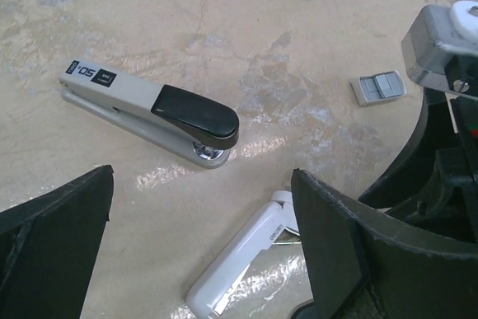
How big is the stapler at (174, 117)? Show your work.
Actual size ≈ 14.1 cm
Opposite edges: (69, 66), (232, 145)
Size in pixels = √((232 − 69)² + (145 − 66)²) = 181 px
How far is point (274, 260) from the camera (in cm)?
27.2
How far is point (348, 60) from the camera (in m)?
0.36
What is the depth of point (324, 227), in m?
0.10
